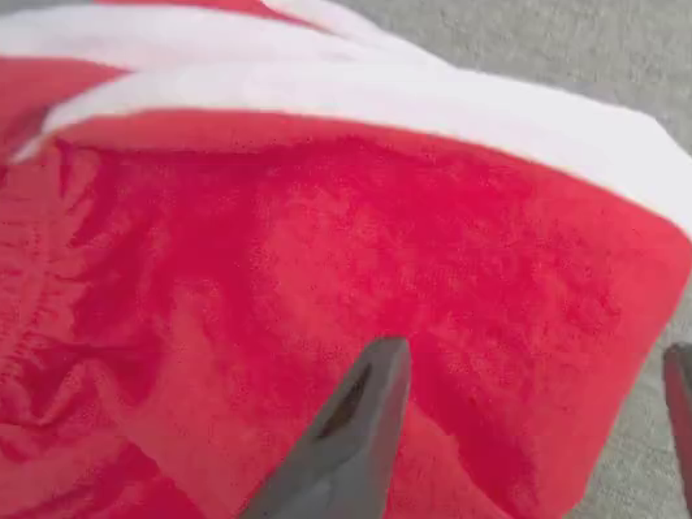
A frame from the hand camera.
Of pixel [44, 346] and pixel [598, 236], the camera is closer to pixel [598, 236].
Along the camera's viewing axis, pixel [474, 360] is 15 cm out.
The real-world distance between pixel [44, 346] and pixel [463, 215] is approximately 11 cm.
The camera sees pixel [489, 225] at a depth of 15 cm.
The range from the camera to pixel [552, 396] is 14 cm.
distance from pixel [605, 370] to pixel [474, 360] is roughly 3 cm
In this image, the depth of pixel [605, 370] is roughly 14 cm.
